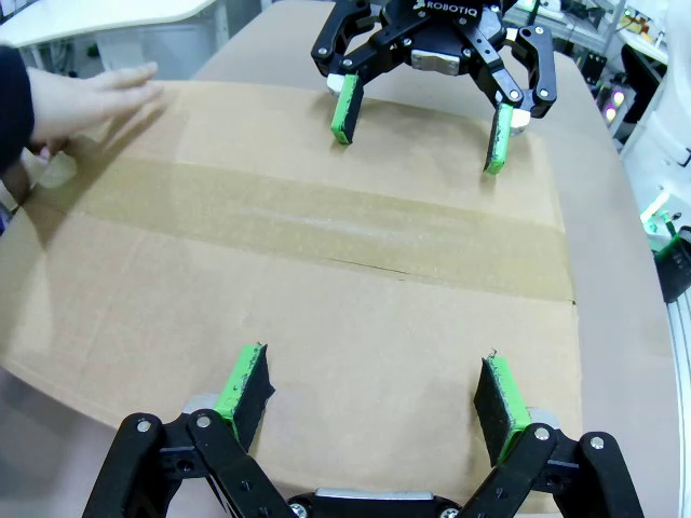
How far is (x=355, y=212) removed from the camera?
0.20m

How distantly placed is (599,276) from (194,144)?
0.35 metres

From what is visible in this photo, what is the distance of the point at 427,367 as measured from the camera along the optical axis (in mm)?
153

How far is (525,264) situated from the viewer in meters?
0.18

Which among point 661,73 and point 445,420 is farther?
point 661,73

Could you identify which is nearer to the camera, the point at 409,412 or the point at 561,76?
the point at 409,412

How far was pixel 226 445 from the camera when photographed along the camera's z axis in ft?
0.28

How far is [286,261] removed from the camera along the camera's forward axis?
18.1 cm

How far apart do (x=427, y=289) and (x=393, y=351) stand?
0.110ft

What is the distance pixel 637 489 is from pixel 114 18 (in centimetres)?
123.4

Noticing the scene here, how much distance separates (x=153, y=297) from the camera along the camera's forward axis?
0.17m

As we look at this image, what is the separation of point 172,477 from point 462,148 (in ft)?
0.74

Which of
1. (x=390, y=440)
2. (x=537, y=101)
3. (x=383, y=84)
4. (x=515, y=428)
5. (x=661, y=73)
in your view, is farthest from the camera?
(x=661, y=73)

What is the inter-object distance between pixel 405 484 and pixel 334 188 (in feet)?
0.49

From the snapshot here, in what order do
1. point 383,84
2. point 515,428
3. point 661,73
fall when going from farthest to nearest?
point 661,73 → point 383,84 → point 515,428

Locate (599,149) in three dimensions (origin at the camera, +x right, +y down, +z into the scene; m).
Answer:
(0.330, -0.150, 0.421)

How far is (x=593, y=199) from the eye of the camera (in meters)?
0.37

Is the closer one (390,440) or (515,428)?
(515,428)

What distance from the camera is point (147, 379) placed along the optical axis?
145mm

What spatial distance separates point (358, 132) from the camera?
234 millimetres

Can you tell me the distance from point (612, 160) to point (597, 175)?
58mm

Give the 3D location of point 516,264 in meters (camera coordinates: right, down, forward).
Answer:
(0.085, 0.000, 0.184)

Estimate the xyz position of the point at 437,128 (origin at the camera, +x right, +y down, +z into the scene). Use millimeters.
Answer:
(59, -88, 240)
